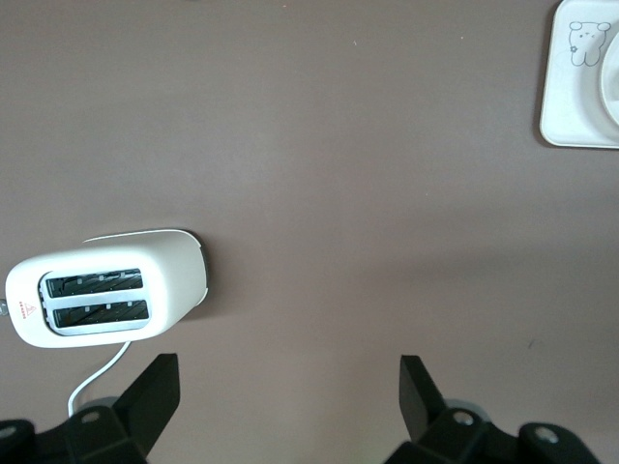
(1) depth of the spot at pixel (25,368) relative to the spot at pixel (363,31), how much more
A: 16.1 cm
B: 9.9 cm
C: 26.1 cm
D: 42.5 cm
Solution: B
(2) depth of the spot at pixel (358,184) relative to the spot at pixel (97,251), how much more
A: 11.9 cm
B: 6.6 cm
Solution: A
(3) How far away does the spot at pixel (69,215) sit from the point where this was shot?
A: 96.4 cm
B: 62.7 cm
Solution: B
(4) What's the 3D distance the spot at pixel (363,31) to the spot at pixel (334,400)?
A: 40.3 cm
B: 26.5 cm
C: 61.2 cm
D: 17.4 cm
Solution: C
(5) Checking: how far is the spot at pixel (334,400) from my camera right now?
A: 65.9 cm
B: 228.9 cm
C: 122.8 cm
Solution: A
